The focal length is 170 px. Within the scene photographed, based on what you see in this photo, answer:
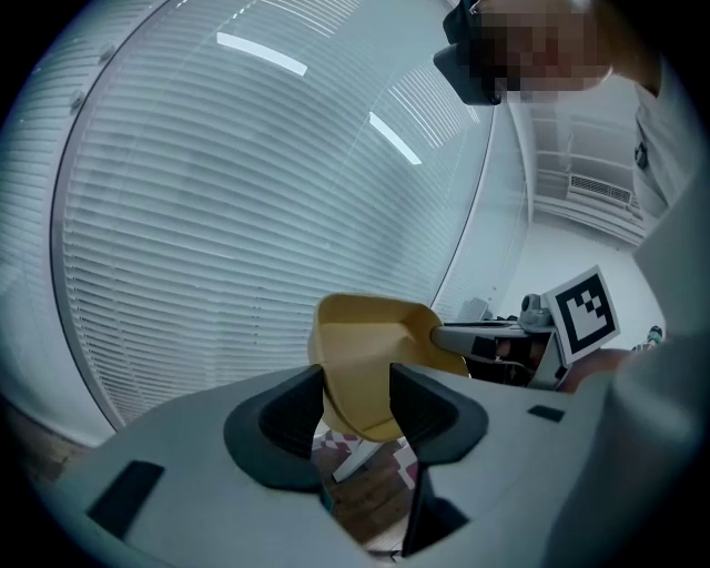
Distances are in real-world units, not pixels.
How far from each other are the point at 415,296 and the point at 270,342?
1.576ft

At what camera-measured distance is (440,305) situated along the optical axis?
2.289 feet

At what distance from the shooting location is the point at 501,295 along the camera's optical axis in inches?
64.47

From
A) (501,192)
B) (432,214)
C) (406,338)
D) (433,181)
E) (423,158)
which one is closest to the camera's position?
(406,338)

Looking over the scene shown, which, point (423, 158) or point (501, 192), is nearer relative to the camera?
point (423, 158)

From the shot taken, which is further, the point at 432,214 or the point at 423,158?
the point at 432,214

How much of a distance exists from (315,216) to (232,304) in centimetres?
23.1

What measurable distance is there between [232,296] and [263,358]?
0.18 metres

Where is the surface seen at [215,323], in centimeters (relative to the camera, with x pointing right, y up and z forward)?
(-27.8, -8.0, 26.7)

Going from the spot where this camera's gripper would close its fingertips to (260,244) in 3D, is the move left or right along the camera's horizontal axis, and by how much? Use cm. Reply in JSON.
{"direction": "left", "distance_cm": 17.6}

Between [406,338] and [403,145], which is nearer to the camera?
[406,338]

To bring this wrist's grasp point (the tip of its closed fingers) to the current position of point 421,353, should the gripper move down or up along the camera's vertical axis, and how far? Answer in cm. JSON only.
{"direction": "down", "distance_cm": 3.0}

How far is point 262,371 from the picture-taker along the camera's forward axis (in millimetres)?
364

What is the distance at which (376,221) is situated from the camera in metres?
0.37

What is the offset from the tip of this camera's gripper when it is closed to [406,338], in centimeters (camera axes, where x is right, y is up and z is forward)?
(5.0, -1.3, 7.8)

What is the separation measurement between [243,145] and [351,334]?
308 millimetres

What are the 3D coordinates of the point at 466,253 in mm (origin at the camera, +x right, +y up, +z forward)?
(491, 133, 669)

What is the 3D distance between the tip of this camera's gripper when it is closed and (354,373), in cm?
4.3

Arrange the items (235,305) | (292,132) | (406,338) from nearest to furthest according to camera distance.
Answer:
(406,338), (292,132), (235,305)

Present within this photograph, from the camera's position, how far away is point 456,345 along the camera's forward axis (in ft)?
0.51

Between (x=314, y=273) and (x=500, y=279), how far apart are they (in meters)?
1.73

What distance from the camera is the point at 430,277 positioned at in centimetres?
58.6

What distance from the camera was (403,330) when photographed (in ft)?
0.64

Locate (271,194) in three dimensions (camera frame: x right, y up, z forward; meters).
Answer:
(-0.140, 0.144, 0.236)

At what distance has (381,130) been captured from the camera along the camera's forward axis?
28.3 centimetres

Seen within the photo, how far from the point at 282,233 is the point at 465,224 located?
65.8cm

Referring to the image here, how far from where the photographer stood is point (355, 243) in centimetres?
36.4
